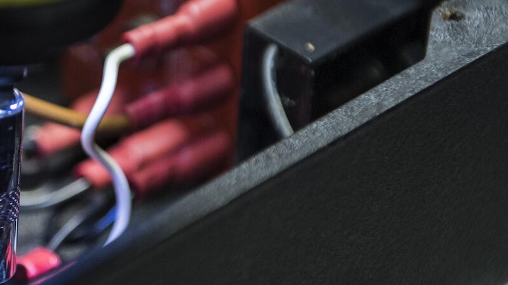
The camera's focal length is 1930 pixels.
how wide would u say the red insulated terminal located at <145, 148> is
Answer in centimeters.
0.6 cm
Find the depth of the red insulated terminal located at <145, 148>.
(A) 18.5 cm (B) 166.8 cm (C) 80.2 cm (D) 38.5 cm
(D)
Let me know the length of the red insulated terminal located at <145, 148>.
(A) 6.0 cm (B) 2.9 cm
(B)
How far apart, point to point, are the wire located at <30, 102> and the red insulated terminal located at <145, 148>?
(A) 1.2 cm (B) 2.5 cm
(B)
